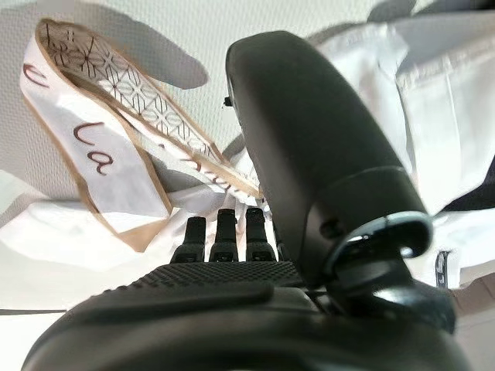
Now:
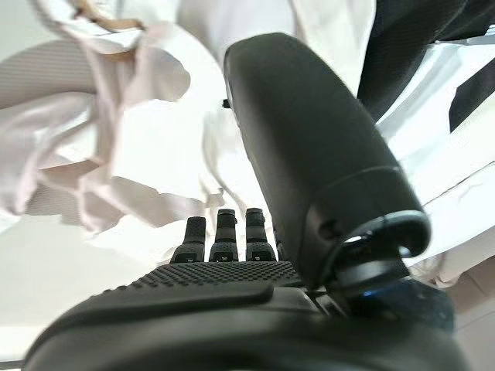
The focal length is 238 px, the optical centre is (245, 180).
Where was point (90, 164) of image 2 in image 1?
hidden
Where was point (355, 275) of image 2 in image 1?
on the gripper
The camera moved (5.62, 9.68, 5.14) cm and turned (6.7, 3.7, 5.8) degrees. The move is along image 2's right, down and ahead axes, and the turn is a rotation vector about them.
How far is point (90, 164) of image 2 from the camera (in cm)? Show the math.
Same point in image 1: hidden, so can't triangulate
Estimated depth: about 19.4 cm
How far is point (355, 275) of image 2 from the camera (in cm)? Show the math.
Same point in image 1: it moves with the camera, so can't triangulate
Estimated depth: about 4.9 cm
